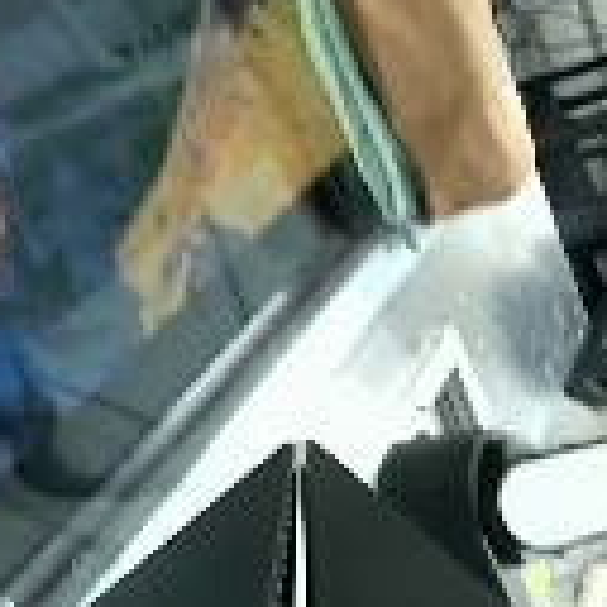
measured distance the surface at column 499, row 145 to the surface at column 78, row 31	14.2 in
extra camera distance the surface at column 298, row 126 compared to the surface at column 78, row 31	7.5 in
greater camera distance (the surface at column 274, row 203, the surface at column 585, row 236)	the surface at column 585, row 236
d_depth(the surface at column 466, row 160, the surface at column 518, row 480)	5.4 in
3D distance between the surface at column 585, row 236 and the surface at column 466, row 160	46.5 in
the surface at column 274, row 203 to the surface at column 298, row 126 dist	2.8 in
